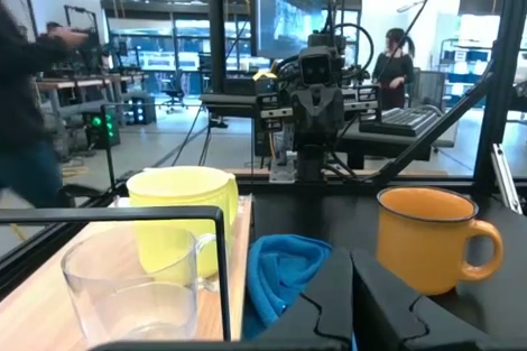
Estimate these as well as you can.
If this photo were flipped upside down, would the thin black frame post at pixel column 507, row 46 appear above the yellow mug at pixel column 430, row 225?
no

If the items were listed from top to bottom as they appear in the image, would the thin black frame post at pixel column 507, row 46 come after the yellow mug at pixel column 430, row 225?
no

